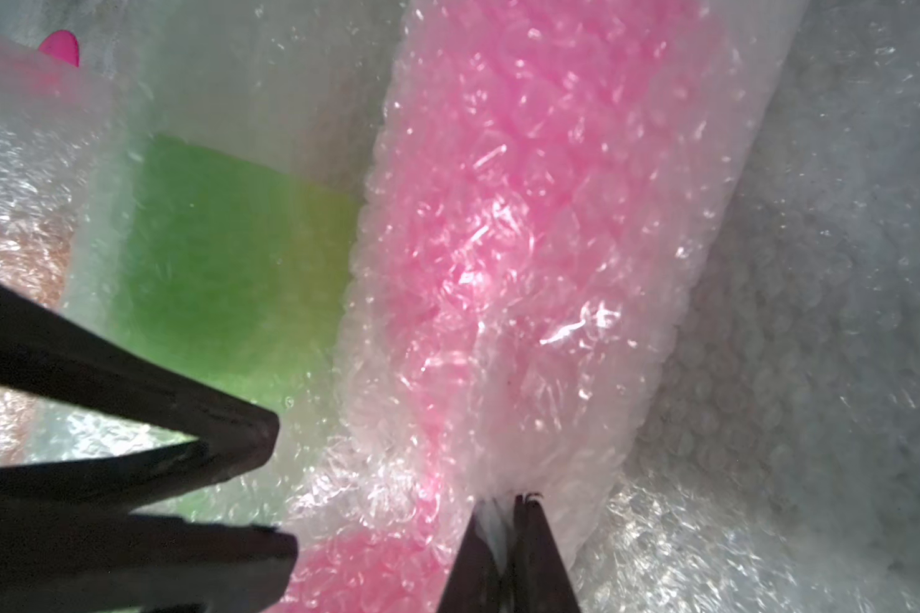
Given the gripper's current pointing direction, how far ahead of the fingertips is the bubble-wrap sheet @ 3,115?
10.7 cm
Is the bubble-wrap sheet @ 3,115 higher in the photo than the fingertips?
yes
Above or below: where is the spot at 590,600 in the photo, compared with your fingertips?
below
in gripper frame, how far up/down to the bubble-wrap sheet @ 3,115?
up: 7.0 cm
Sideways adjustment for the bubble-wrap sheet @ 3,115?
left: 19.2 cm
